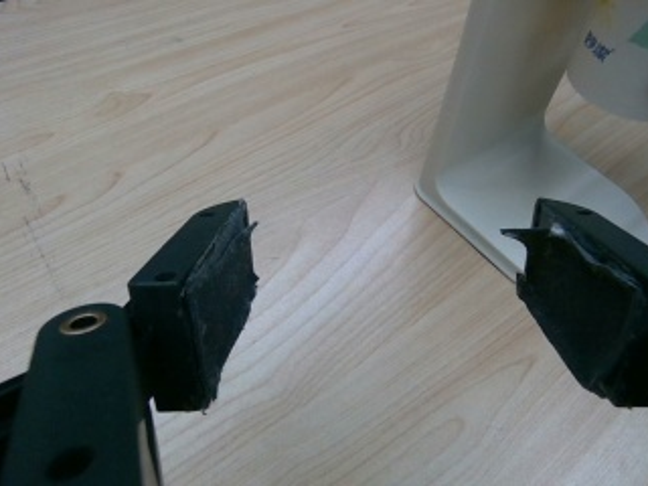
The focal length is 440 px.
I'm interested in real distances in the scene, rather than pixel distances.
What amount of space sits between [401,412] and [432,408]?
14 mm

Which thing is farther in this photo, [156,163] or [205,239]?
[156,163]

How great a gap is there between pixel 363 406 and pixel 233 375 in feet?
0.197

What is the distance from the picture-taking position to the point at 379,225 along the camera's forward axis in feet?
0.828

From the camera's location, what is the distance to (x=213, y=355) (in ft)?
0.279

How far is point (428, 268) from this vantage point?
0.236 meters

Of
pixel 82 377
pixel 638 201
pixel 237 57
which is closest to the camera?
pixel 82 377

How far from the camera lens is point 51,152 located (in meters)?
0.283

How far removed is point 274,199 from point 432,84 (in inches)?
6.50

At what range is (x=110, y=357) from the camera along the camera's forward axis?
0.217ft

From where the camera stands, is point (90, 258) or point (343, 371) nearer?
point (343, 371)

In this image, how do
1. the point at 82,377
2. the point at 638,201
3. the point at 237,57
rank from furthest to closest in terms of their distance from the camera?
the point at 237,57 → the point at 638,201 → the point at 82,377

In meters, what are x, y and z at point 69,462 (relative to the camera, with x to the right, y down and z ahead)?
(-0.029, 0.025, 0.052)

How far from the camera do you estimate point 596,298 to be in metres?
0.080

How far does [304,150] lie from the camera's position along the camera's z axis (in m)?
0.287

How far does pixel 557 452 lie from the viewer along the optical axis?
7.12 inches

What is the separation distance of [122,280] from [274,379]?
0.313 ft

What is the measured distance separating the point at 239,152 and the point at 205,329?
21.9 cm

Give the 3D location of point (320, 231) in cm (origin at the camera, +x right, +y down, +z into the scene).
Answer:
(-0.1, -0.6, 25.0)

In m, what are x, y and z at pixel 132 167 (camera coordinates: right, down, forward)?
(-0.116, -0.046, 0.277)

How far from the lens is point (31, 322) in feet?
0.712

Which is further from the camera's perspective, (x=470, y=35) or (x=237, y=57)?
(x=237, y=57)

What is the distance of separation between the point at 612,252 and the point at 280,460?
0.153 metres
